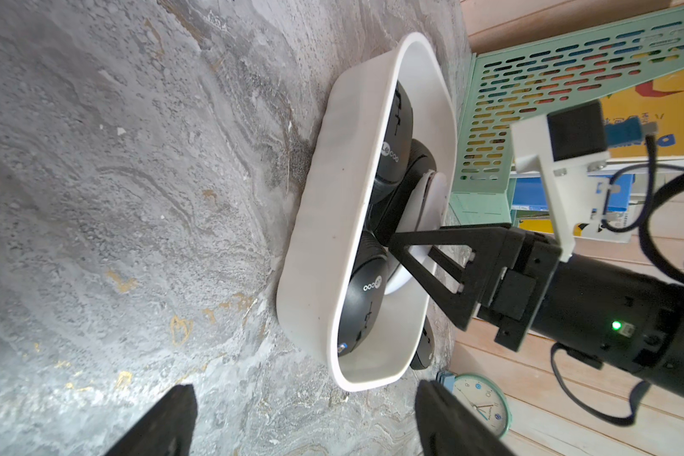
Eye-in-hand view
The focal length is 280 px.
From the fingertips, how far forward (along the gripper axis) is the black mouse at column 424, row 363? ~23.0 cm
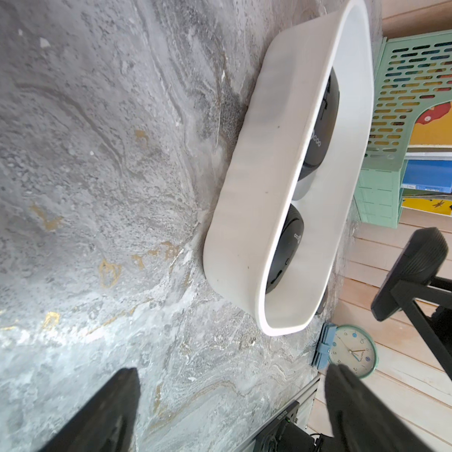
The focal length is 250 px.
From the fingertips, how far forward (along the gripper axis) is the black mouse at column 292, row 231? ~16.7 cm
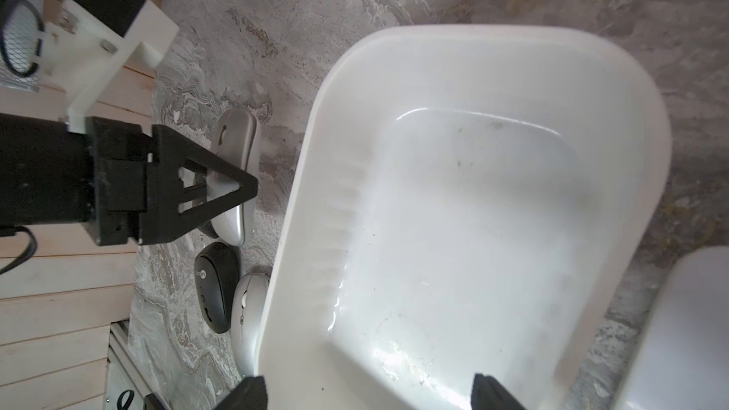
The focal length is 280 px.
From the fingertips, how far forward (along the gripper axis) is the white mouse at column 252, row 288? ~16.5 cm
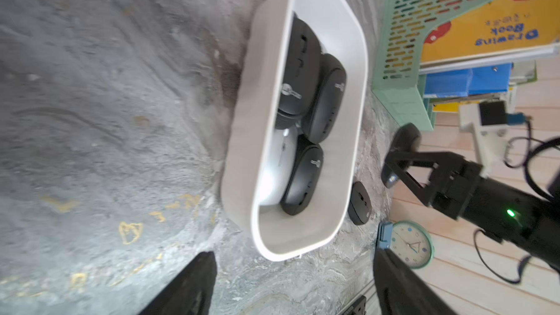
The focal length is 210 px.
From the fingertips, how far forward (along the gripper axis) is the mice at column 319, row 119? ~15.6 cm
